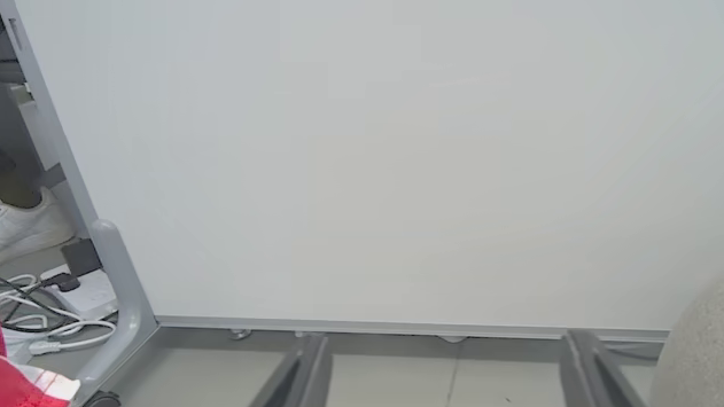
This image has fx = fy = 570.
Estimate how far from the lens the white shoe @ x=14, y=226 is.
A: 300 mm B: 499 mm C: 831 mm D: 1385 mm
D
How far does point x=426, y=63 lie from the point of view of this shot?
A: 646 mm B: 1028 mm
A
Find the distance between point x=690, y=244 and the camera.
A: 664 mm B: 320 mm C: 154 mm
A
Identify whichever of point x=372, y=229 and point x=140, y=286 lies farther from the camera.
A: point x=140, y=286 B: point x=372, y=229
A
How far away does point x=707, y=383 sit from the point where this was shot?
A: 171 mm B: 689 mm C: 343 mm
C
